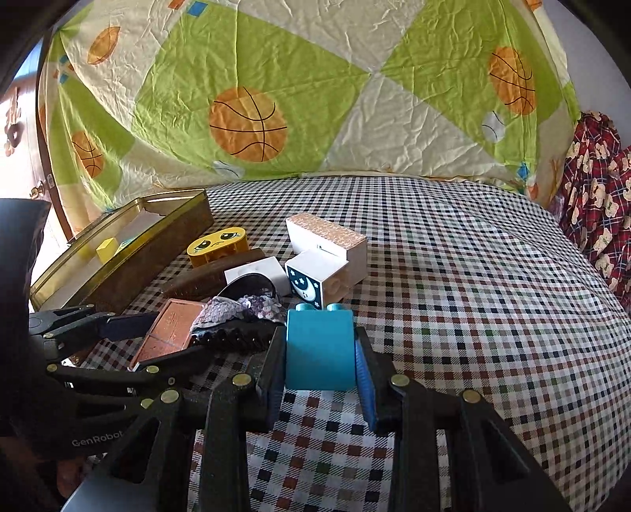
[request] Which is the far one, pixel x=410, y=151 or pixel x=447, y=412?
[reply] Pixel x=410, y=151, it's more distant.
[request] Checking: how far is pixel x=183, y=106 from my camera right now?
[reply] 0.342 m.
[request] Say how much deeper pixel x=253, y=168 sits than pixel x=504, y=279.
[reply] That's about 0.249 m.
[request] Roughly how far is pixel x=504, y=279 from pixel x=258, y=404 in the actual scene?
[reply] Just about 0.239 m.
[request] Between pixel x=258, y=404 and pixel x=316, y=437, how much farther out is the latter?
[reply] Roughly 0.036 m.
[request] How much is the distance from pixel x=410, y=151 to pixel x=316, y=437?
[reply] The distance is about 0.451 m.
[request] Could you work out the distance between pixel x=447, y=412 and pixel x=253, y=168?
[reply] Straight line: 0.484 m.
